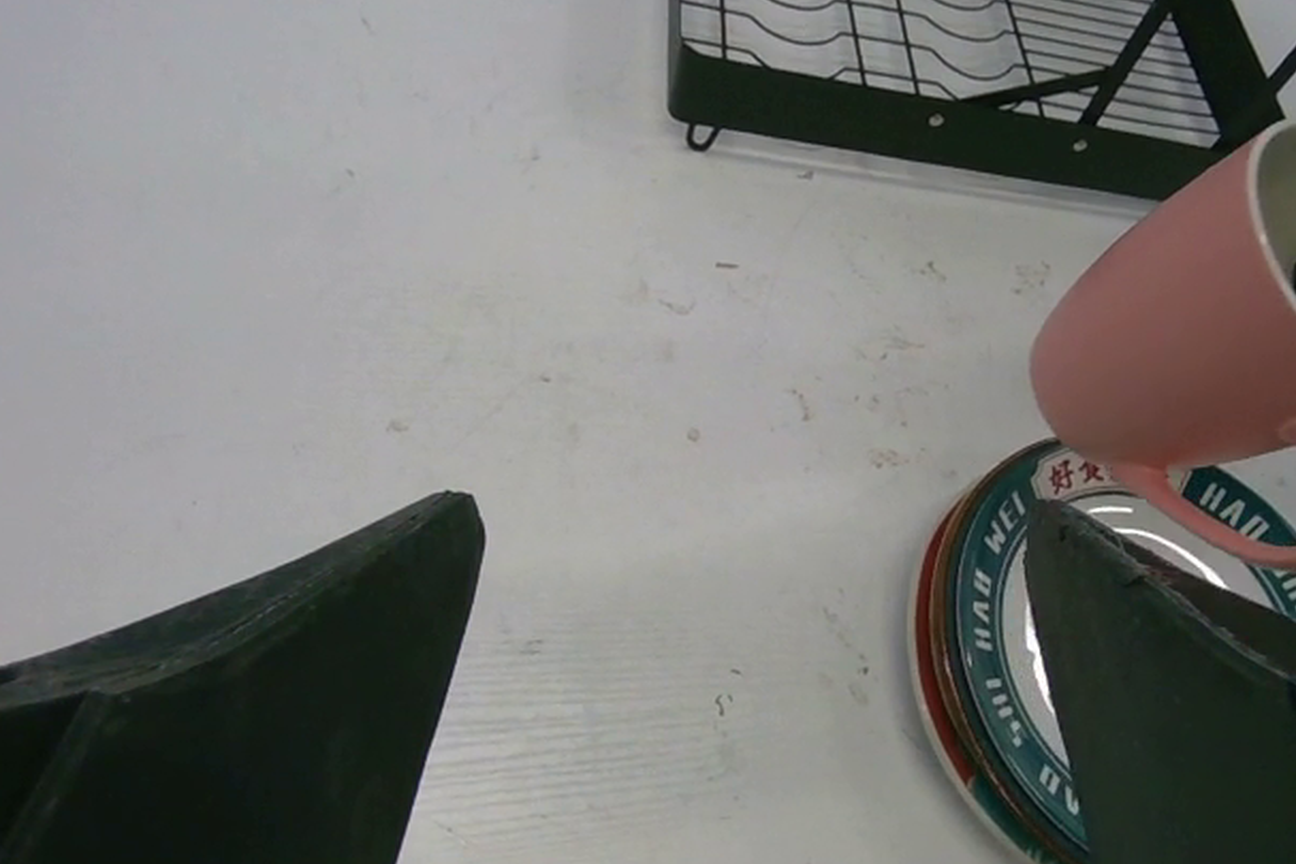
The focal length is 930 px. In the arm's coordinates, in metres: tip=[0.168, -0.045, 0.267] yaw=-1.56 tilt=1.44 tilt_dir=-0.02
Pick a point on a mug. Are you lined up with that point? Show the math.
Mug: pixel (1198, 370)
Going straight down, the gripper lands at: (606, 780)
Gap right in the image ≈ 0.126 m
Gap up in the image ≈ 0.073 m
Image right, in the arm's axes = (cos(yaw), sin(yaw)) = (cos(-1.56), sin(-1.56)) = (0.011, -1.000)
Image up, in the arm's axes = (-sin(yaw), cos(yaw)) = (1.000, 0.011)
Move = gap right × image right + gap up × image up = 0.126 × (0.011, -1.000) + 0.073 × (1.000, 0.011) = (0.074, -0.125) m
New position = tip + move = (0.168, -0.045) + (0.074, -0.125) = (0.242, -0.170) m
Length of the move = √(0.074² + (-0.125)²) = 0.145 m
Lined up (within 0.02 m)? 0.145 ≥ 0.02, so no
